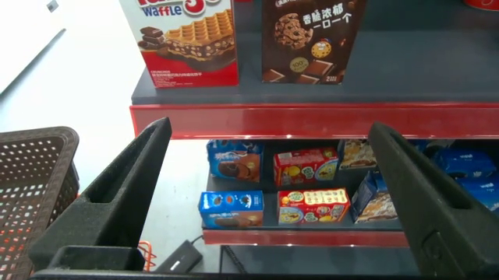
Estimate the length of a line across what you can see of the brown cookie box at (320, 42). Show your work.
Real size ≈ 8.9 cm
Edges: (263, 42), (353, 42)
Size in pixels = 353 − 263 = 90 px
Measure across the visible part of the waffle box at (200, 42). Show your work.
Real size ≈ 10.3 cm
Edges: (137, 44), (235, 41)
Size in pixels = √((235 − 137)² + (44 − 41)²) = 98 px
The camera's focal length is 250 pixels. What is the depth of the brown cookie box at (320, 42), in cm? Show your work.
Distance = focal length × real size / size in pixels = 250 × 8.9 / 90 = 24.7 cm
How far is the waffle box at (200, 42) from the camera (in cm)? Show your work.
Distance = focal length × real size / size in pixels = 250 × 10.3 / 98 = 26.3 cm
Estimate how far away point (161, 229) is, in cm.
120.2
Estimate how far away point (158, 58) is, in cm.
27.6
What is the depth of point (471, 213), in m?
0.08
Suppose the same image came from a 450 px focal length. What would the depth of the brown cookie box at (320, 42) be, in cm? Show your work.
Distance = focal length × real size / size in pixels = 450 × 8.9 / 90 = 44.5 cm
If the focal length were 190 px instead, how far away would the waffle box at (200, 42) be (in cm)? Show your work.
Distance = focal length × real size / size in pixels = 190 × 10.3 / 98 = 20.0 cm
